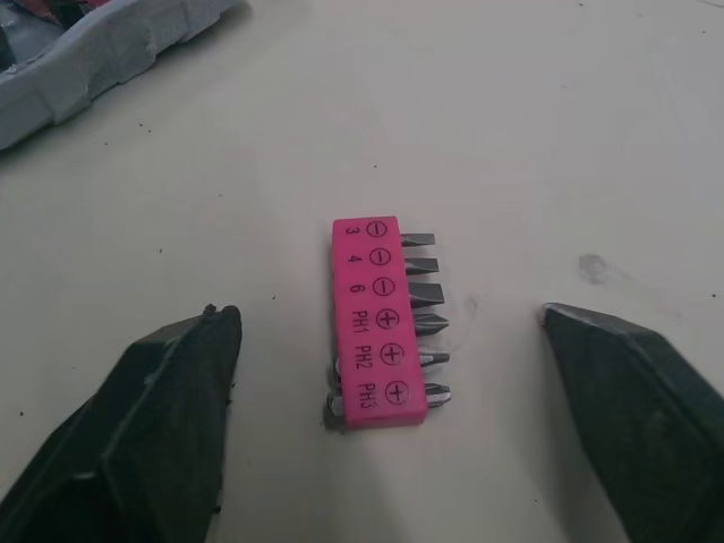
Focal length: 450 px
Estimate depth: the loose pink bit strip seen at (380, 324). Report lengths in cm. 9.2 centimetres
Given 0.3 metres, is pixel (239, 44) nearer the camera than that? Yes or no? yes
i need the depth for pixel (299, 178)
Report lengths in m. 0.125 metres
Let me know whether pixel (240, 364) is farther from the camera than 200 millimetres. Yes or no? no
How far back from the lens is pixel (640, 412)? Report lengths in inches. 2.6 inches
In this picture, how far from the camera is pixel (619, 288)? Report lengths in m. 0.107 metres
